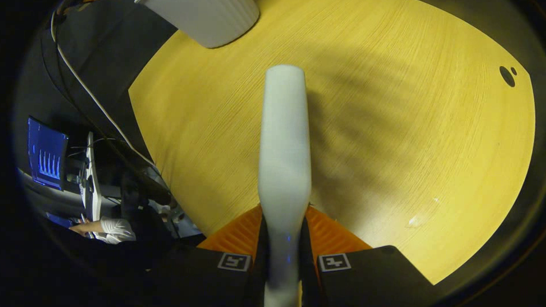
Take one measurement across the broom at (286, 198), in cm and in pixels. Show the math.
Physical span ~ 3.0 cm
Endpoints: (259, 198), (309, 198)
Span in the image = 309 - 259 = 50 px
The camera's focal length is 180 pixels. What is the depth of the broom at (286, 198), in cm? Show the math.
Distance = focal length * physical span / span in the image = 180 * 3.0 / 50 = 10.8 cm
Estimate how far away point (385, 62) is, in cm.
21.5
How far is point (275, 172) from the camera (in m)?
0.107
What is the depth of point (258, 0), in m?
0.358
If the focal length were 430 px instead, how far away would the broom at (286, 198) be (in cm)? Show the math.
Distance = focal length * physical span / span in the image = 430 * 3.0 / 50 = 25.8 cm
